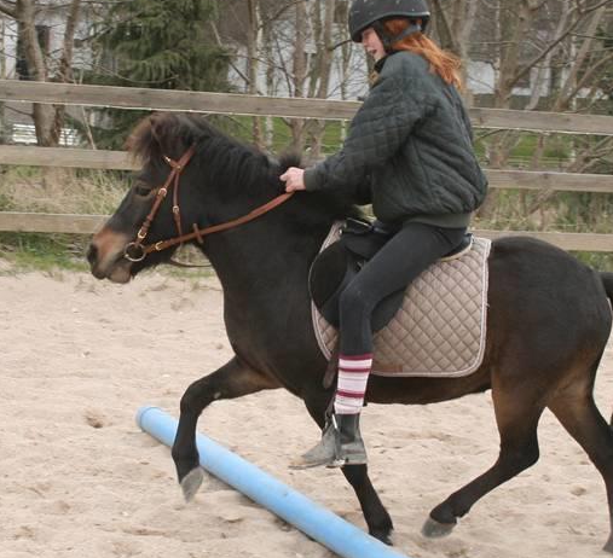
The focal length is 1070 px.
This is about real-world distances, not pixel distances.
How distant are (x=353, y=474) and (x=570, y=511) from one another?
4.24 ft

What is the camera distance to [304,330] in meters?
4.48

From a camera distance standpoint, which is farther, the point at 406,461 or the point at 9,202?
the point at 9,202

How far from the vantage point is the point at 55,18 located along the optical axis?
24828 mm

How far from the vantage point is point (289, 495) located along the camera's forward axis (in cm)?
477

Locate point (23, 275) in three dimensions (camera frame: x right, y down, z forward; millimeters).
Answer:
(-2344, -24, 8987)

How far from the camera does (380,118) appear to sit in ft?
13.7

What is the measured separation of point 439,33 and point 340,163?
9680 millimetres

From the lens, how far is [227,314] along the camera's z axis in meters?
4.74

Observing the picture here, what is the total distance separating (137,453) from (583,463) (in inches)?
95.2

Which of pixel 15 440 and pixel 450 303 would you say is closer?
pixel 450 303

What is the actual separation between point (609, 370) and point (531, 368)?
347cm

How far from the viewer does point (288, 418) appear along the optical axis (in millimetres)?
6437

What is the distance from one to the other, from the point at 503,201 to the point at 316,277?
7.14 m

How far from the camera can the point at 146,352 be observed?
7614mm

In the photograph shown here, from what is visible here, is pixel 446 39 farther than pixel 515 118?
Yes

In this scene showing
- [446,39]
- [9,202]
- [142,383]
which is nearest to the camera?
[142,383]

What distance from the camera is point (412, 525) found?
494 centimetres

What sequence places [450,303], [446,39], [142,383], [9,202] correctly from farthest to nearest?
[446,39], [9,202], [142,383], [450,303]

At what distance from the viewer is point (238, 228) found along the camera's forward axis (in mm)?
4698

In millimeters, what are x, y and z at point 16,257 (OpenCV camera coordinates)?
(-2486, -180, 9300)

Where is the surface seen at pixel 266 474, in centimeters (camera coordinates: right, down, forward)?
(-19, 93, 508)

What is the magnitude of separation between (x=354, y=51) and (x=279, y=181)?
17.1 metres
